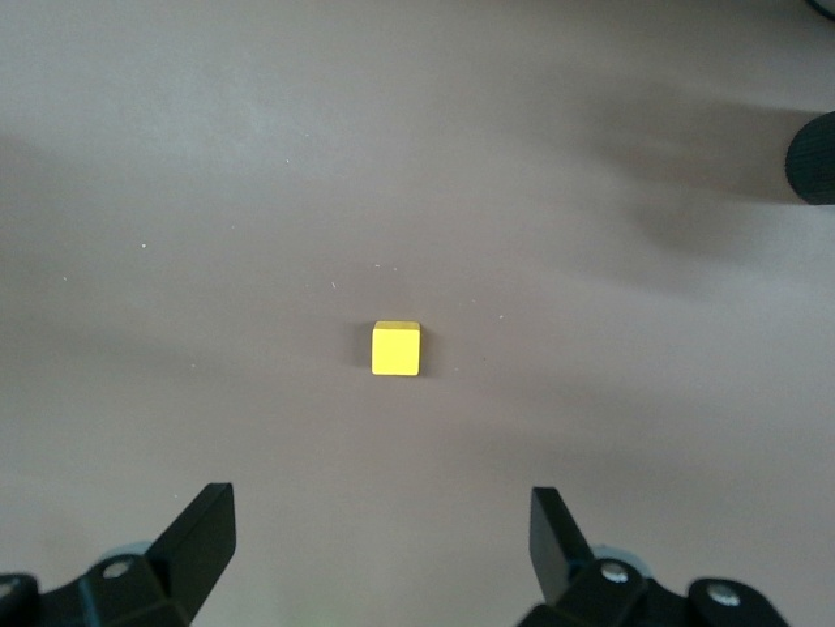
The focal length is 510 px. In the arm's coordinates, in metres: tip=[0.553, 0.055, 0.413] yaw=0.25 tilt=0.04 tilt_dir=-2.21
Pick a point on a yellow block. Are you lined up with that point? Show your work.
Yellow block: at (395, 340)
Where the gripper would land: (418, 316)
Error right in the picture ≈ -0.022 m
Error up in the picture ≈ -0.017 m
Picture right, in the arm's axes = (cos(yaw), sin(yaw)) = (cos(0.25), sin(0.25)) = (0.969, 0.247)
Picture up, in the arm's axes = (-sin(yaw), cos(yaw)) = (-0.247, 0.969)
Move = error right × picture right + error up × picture up = -0.022 × (0.969, 0.247) + (-0.017) × (-0.247, 0.969) = (-0.017, -0.022) m
New position = tip + move = (0.553, 0.055) + (-0.017, -0.022) = (0.536, 0.033) m
Length of the move = √((-0.017)² + (-0.022)²) = 0.028 m
Lined up (within 0.02 m)? 0.028 ≥ 0.02, so no
